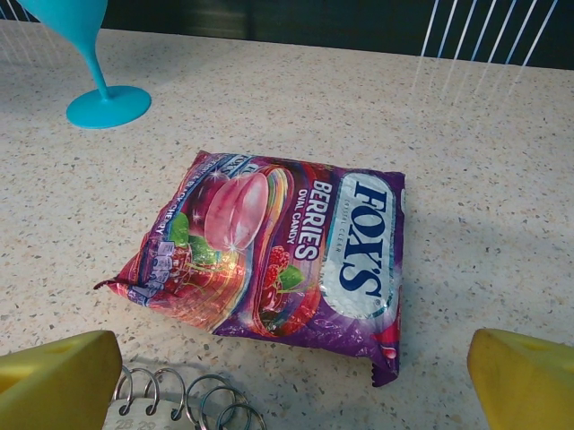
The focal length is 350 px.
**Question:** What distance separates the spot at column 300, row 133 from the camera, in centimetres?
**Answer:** I'd estimate 29.6 cm.

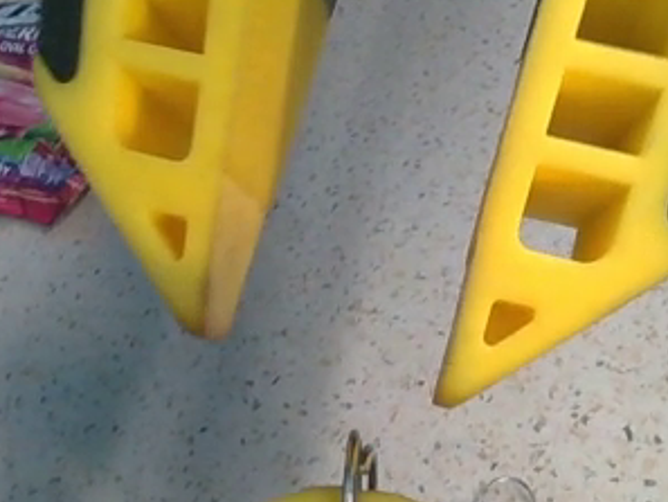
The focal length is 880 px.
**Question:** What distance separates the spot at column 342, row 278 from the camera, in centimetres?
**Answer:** I'd estimate 35.3 cm.

